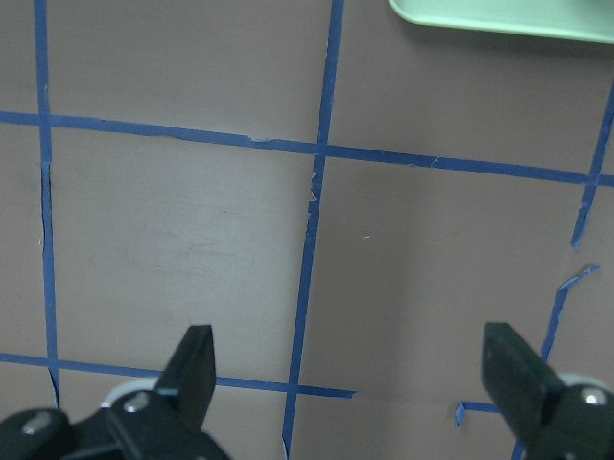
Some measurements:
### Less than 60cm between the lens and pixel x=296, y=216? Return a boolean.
True

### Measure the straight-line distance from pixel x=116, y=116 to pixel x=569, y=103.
About 38.4cm apart.

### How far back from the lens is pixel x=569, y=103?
It's about 37.7cm away.

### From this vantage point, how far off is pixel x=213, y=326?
I'd say 43.0cm.

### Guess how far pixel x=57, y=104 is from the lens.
It's about 38.1cm away.

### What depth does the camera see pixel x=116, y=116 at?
Its depth is about 38.3cm.

